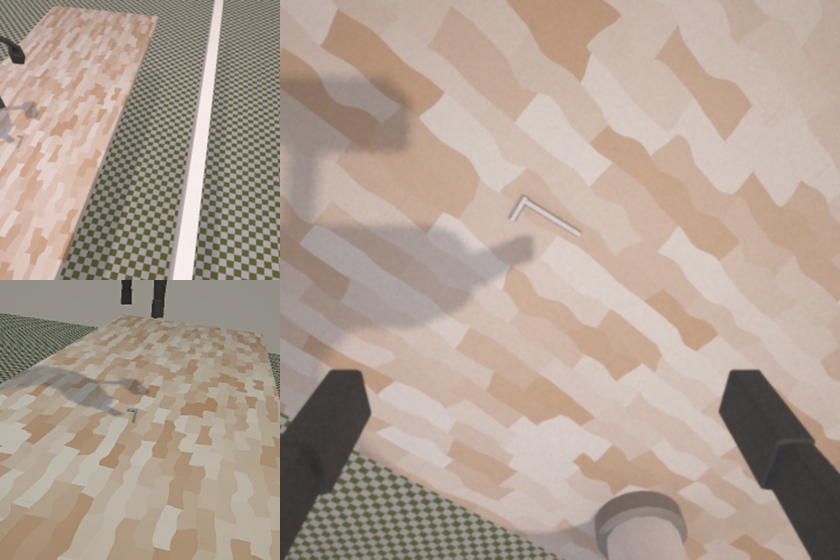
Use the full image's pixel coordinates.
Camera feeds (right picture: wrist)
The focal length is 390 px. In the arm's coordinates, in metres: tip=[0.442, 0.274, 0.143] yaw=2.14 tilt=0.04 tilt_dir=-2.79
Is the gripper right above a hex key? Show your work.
Hex key: pixel (543, 212)
Where the gripper would land: (540, 220)
Error right in the picture ≈ 0.002 m
Error up in the picture ≈ 0.007 m
Picture right, in the arm's axes = (cos(yaw), sin(yaw)) = (cos(2.14), sin(2.14)) = (-0.539, 0.842)
Picture up, in the arm's axes = (-sin(yaw), cos(yaw)) = (-0.842, -0.539)
Move = error right × picture right + error up × picture up = 0.002 × (-0.539, 0.842) + 0.007 × (-0.842, -0.539) = (-0.007, -0.002) m
Goal = tip + move = (0.442, 0.274) + (-0.007, -0.002) = (0.435, 0.272) m
Length of the move = √((-0.007)² + (-0.002)²) = 0.007 m
Lined up (within 0.02 m)? 0.007 < 0.02, so yes
